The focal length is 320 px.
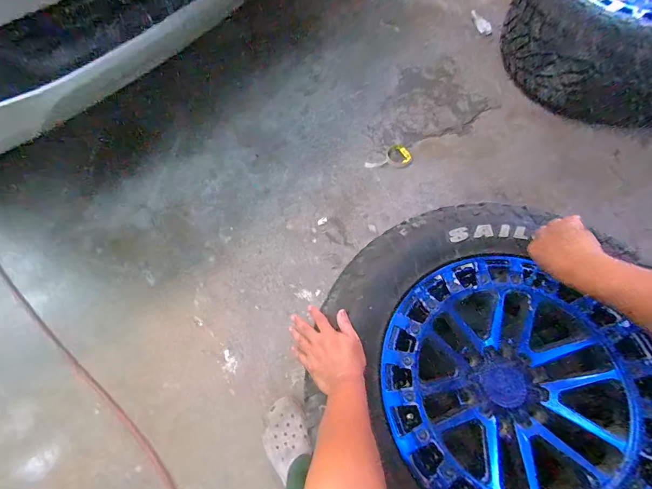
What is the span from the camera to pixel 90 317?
941 millimetres

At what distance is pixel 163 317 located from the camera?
926mm

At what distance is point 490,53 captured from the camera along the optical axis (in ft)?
3.891

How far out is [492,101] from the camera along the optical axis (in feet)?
3.789

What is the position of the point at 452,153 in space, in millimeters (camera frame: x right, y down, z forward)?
(425, -305, 1076)

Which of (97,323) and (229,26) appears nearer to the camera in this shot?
(97,323)

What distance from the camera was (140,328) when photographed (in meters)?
0.917

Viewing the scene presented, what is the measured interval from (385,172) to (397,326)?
62.5 centimetres

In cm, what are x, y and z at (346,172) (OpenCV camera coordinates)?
(7.0, -24.6, 110.2)

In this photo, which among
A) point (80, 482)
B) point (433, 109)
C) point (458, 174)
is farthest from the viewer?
point (433, 109)

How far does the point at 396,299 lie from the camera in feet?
2.029

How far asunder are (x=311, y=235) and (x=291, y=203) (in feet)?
0.447

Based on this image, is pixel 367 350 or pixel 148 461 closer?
pixel 367 350

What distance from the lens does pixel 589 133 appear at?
40.42 inches

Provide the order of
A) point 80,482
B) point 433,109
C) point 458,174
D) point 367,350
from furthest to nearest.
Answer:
point 433,109 > point 458,174 > point 80,482 > point 367,350

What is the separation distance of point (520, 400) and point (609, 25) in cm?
106.5

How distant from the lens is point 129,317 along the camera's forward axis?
937 millimetres

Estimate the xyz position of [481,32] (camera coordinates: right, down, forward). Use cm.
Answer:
(64.3, -87.7, 132.4)

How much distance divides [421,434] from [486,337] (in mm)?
227

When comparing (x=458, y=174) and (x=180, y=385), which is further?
(x=458, y=174)

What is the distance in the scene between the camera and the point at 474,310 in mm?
634

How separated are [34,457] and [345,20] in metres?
1.827

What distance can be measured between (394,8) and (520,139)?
0.899 m
